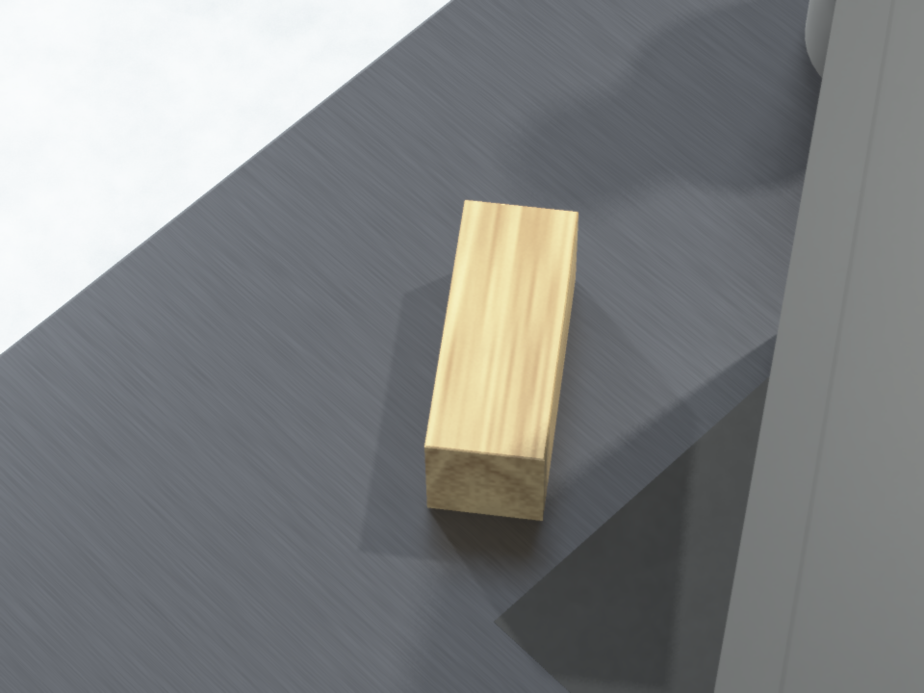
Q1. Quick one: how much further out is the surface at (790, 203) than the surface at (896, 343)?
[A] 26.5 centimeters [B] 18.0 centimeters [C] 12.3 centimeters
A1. [A]

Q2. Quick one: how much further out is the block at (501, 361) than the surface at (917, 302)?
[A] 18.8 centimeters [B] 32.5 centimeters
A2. [A]

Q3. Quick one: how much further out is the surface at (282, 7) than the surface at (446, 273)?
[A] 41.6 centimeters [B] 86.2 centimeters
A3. [B]

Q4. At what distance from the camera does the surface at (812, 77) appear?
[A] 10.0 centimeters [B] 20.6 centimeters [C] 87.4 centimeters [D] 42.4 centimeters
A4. [C]

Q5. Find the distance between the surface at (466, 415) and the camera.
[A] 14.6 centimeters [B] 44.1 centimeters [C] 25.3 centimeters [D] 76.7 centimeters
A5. [D]

